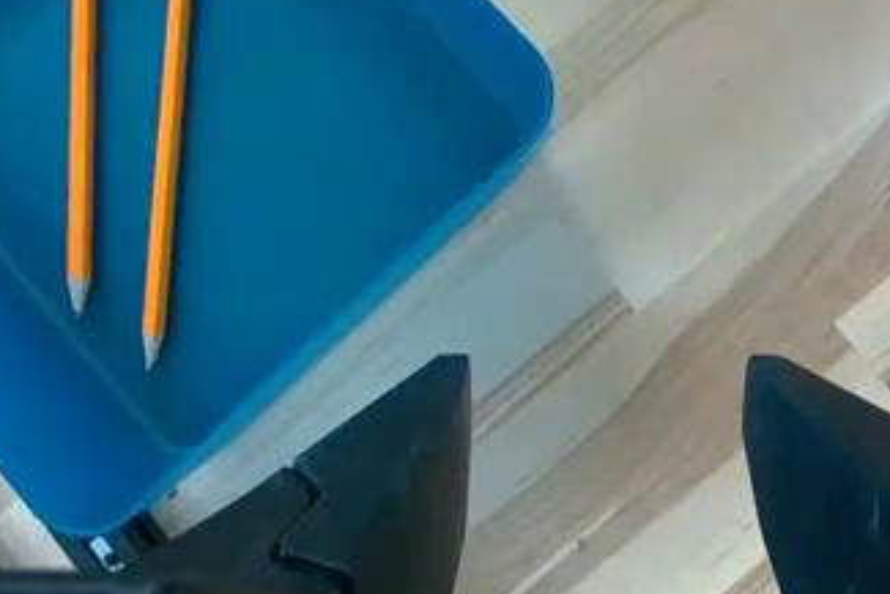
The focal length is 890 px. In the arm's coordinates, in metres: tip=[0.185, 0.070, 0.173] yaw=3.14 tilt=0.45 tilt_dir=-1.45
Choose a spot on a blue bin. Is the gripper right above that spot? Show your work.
Blue bin: at (130, 105)
Going straight down, the gripper lands at: (608, 358)
Offset right in the picture ≈ -0.167 m
Offset up in the picture ≈ 0.089 m
Picture right, in the arm's axes = (cos(yaw), sin(yaw)) = (cos(3.14), sin(3.14)) = (-1.000, 0.002)
Picture up, in the arm's axes = (-sin(yaw), cos(yaw)) = (-0.002, -1.000)
Move = offset right · picture right + offset up · picture up = -0.167 · (-1.000, 0.002) + 0.089 · (-0.002, -1.000) = (0.167, -0.089) m
Goal = tip + move = (0.185, 0.070) + (0.167, -0.089) = (0.352, -0.019) m
Distance to move = √(0.167² + (-0.089)²) = 0.189 m
Lined up (within 0.02 m)? 0.189 ≥ 0.02, so no
